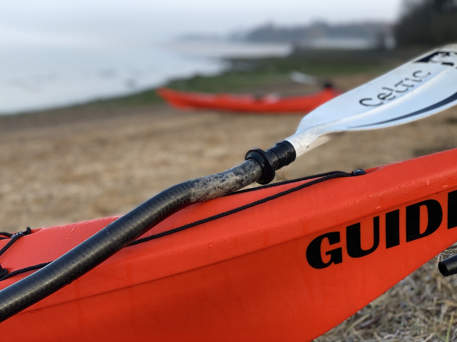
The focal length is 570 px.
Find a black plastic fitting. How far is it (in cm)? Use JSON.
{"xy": [274, 162], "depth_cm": 81.3}
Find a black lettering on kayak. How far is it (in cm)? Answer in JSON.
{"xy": [389, 231], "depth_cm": 78.3}
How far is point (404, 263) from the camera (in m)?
0.80
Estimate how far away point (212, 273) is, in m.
0.78
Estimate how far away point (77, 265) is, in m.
0.70
